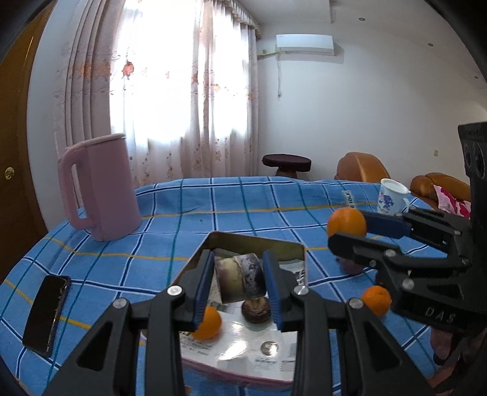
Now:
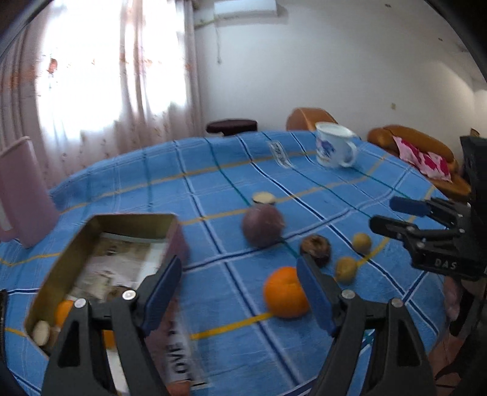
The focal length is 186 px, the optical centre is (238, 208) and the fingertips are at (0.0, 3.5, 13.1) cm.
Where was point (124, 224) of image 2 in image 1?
[237, 244]
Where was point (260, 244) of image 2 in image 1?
[351, 272]
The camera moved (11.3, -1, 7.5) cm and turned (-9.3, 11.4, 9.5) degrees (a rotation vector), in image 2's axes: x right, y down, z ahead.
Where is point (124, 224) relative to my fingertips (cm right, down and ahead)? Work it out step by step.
In image 1: (237, 244)
Lens distortion: too large to triangulate
Depth by eye ≈ 21.4 cm
Right of the camera ≈ -15.2 cm
Down from the camera ≈ 2.2 cm
From the fingertips = (right, down, depth) - fingertips = (-15.2, 2.2, 21.4) - (0.0, 3.5, 13.1) = (-15.2, -1.3, 8.3) cm
Between the fingers? no
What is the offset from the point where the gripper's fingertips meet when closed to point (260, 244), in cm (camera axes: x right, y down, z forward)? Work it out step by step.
In image 1: (351, 272)
Lens distortion: too large to triangulate
Depth by eye ≈ 20.4 cm
Right of the camera = (x - centre x) × depth / focal length = (260 - 238) × 20.4 / 186 = 2.4 cm
Down from the camera = (y - centre y) × depth / focal length = (244 - 208) × 20.4 / 186 = 3.9 cm
From the fingertips = (right, down, depth) - fingertips = (2.4, 3.9, 20.4) - (0.0, 3.5, 13.1) = (2.4, 0.4, 7.3) cm
Between the fingers? no
